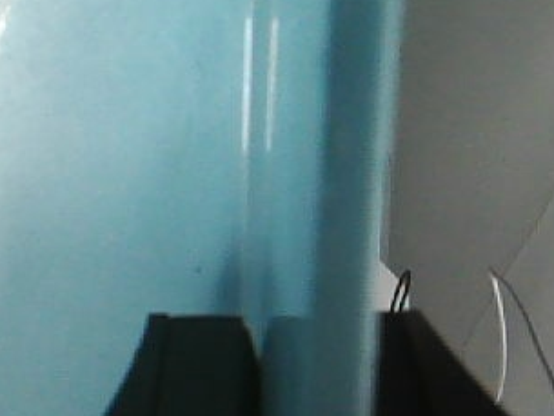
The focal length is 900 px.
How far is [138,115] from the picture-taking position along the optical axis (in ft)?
0.53

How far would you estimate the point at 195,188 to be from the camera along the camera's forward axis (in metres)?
0.16

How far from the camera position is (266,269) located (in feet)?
0.49

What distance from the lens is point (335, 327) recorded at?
0.09 metres

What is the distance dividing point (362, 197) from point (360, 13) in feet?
0.20

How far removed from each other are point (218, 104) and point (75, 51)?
27 millimetres

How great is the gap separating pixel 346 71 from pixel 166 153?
45mm

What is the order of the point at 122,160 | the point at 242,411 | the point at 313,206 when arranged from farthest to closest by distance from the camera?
the point at 122,160
the point at 313,206
the point at 242,411

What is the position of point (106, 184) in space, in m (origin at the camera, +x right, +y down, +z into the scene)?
(-0.031, -0.004, 0.163)

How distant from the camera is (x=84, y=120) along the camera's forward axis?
16.0cm

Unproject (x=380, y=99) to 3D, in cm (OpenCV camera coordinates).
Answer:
(1.3, -1.4, 11.4)

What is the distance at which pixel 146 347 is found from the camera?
0.344 ft

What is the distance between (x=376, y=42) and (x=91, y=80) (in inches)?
2.37

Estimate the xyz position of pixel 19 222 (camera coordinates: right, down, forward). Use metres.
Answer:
(-0.047, 0.003, 0.164)

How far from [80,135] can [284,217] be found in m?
0.04

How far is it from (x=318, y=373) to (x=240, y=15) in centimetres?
8.5

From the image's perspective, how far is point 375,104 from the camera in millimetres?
112

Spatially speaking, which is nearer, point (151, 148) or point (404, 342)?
point (404, 342)

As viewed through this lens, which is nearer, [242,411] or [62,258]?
[242,411]

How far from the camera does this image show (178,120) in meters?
0.16

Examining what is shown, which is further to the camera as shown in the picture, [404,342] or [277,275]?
[277,275]

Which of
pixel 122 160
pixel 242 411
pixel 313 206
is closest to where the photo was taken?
pixel 242 411

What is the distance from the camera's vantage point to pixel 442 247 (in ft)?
3.38
